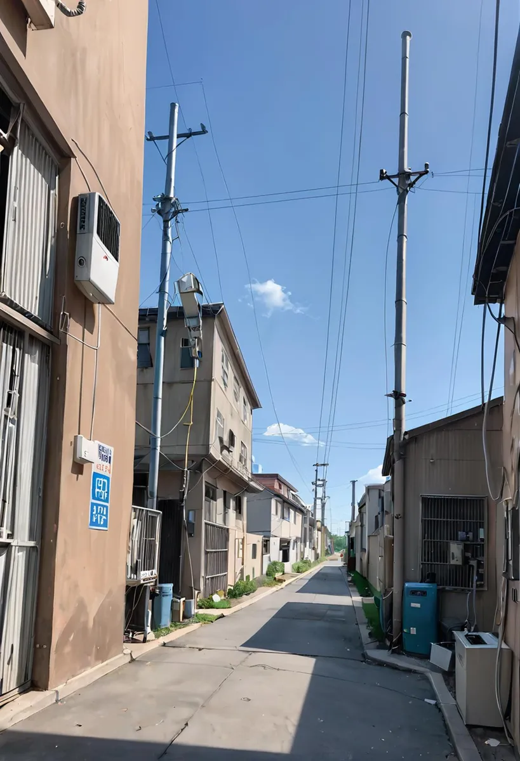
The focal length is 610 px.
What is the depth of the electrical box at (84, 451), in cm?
655.1
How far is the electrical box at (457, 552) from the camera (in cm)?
989.1
